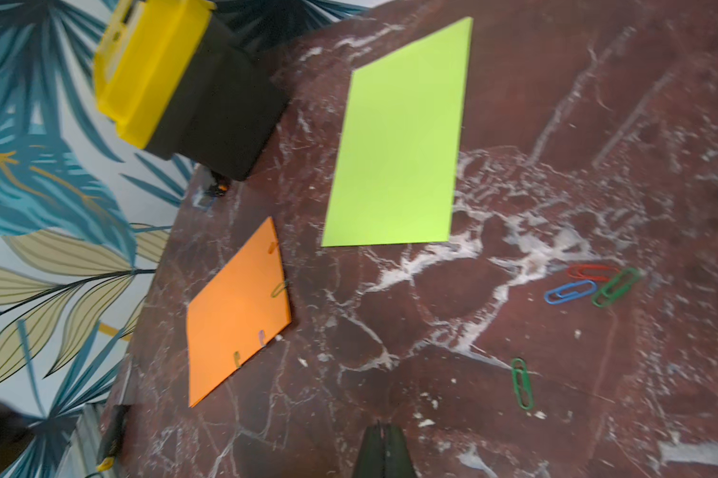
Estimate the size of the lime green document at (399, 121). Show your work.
True span: about 21.2 cm
Edges: (385, 243), (408, 45)
Span in the image = sqrt((408 - 385)^2 + (243 - 45)^2) = 199 px
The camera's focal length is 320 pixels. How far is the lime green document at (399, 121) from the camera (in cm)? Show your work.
Depth = focal length * true span / span in the image = 320 * 21.2 / 199 = 34.1 cm
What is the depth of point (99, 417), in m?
0.616
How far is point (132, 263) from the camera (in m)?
0.669
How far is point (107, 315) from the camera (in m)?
0.654
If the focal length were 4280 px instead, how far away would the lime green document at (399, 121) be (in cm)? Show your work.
Depth = focal length * true span / span in the image = 4280 * 21.2 / 199 = 456.0 cm
